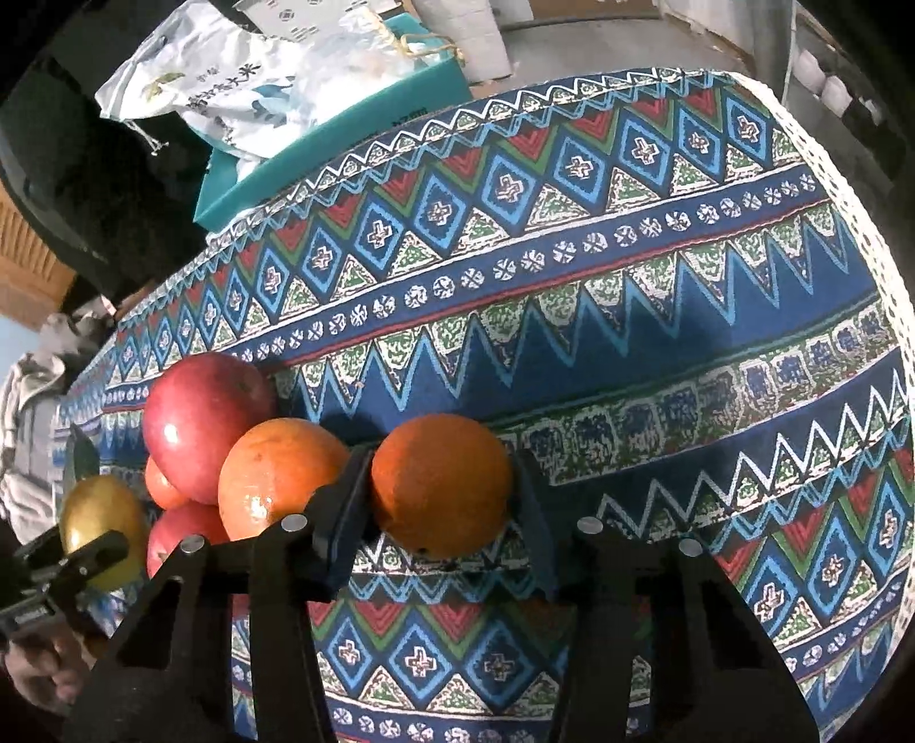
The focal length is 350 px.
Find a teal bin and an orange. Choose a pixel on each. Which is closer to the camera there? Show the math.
Teal bin: pixel (436, 86), depth ≈ 26.3 cm
Orange: pixel (440, 470), depth ≈ 9.7 cm
Comparison: 9.7 < 26.3
Answer: orange
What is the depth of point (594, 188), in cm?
13.6
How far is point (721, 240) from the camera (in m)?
0.108
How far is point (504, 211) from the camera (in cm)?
15.1
